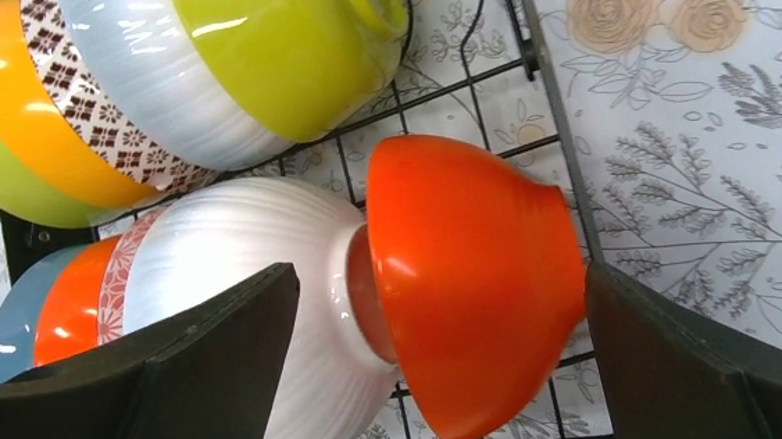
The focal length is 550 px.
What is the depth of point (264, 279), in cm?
12.7
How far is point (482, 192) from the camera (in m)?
0.163
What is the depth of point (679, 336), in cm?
9.2
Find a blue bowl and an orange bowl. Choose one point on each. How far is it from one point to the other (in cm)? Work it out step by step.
Blue bowl: at (20, 310), depth ≈ 21.5 cm
Orange bowl: at (474, 241), depth ≈ 15.4 cm
Gap across the image ≈ 18.1 cm
Depth gap = 21.5 − 15.4 = 6.1 cm
Straight-line distance = √(gap across the image² + depth gap²) = √(18.1² + 6.1²) = 19.1 cm
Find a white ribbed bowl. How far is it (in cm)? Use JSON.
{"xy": [131, 38], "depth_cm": 18.0}
